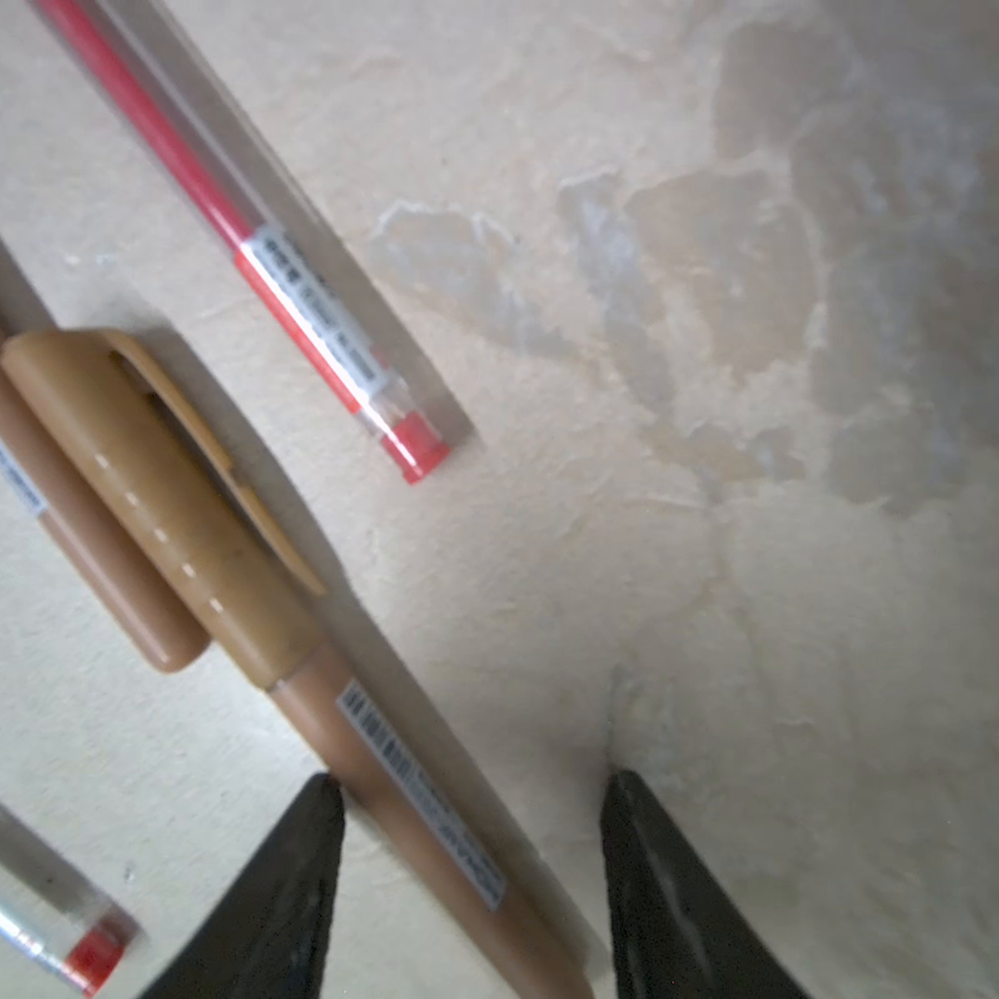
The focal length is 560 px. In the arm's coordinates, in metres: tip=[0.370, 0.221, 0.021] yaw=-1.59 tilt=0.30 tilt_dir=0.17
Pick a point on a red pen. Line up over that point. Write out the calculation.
Red pen: at (311, 314)
Where the gripper would land: (466, 808)
Gap right in the image ≈ -0.020 m
Gap up in the image ≈ 0.076 m
Image right, in the arm's axes = (cos(yaw), sin(yaw)) = (cos(-1.59), sin(-1.59)) = (-0.019, -1.000)
Image up, in the arm's axes = (-sin(yaw), cos(yaw)) = (1.000, -0.019)
Move = gap right * image right + gap up * image up = -0.020 * (-0.019, -1.000) + 0.076 * (1.000, -0.019) = (0.076, 0.019) m
New position = tip + move = (0.370, 0.221) + (0.076, 0.019) = (0.446, 0.240) m
Length of the move = sqrt(0.076^2 + 0.019^2) = 0.078 m
Lined up before moving (within 0.02 m)? 0.078 >= 0.02, so no
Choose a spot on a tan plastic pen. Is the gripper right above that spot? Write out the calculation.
Tan plastic pen: at (78, 376)
Where the gripper would land: (466, 808)
Gap right in the image ≈ -0.054 m
Gap up in the image ≈ 0.068 m
Image right, in the arm's axes = (cos(yaw), sin(yaw)) = (cos(-1.59), sin(-1.59)) = (-0.019, -1.000)
Image up, in the arm's axes = (-sin(yaw), cos(yaw)) = (1.000, -0.019)
Move = gap right * image right + gap up * image up = -0.054 * (-0.019, -1.000) + 0.068 * (1.000, -0.019) = (0.069, 0.053) m
New position = tip + move = (0.370, 0.221) + (0.069, 0.053) = (0.439, 0.274) m
Length of the move = sqrt(0.069^2 + 0.053^2) = 0.087 m
Lined up (within 0.02 m)? 0.087 >= 0.02, so no
